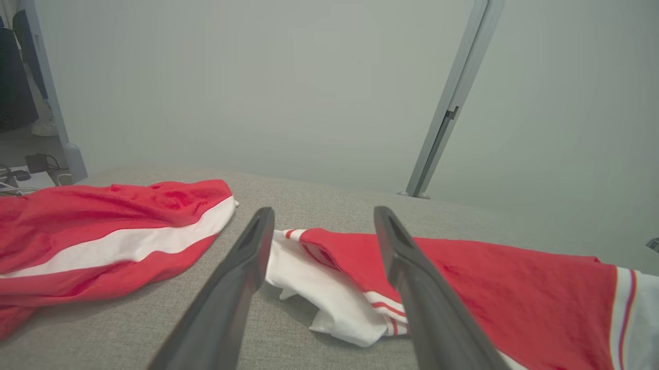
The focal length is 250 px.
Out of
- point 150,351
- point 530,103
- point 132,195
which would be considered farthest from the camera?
point 530,103

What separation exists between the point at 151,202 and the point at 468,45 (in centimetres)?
66.0

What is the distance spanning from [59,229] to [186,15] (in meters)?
0.492

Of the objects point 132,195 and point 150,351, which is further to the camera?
point 132,195

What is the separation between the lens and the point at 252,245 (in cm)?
8.3

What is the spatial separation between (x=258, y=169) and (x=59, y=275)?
0.531 m

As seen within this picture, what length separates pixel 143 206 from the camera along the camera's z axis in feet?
0.759

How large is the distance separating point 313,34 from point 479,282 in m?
0.529

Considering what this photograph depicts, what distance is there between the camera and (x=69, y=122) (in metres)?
0.602

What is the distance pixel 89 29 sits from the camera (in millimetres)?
505

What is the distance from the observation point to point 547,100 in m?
0.618

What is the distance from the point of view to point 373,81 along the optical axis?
58.3cm

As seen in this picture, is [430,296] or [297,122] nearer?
[430,296]

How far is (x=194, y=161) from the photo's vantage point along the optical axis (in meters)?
0.664

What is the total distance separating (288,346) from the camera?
0.577 feet

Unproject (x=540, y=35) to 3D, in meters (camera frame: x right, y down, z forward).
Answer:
(0.479, -0.325, 0.546)

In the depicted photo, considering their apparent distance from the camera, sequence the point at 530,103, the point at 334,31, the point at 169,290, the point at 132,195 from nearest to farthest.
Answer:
the point at 169,290 < the point at 132,195 < the point at 334,31 < the point at 530,103

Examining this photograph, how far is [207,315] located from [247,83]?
0.592 metres

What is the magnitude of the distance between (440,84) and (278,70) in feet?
1.233

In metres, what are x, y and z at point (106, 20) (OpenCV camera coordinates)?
(-0.458, -0.330, 0.499)

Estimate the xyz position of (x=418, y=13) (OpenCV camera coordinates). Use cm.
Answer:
(18.7, -34.4, 51.7)

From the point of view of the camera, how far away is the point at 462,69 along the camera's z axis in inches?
22.97

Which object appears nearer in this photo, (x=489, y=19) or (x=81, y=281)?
(x=81, y=281)
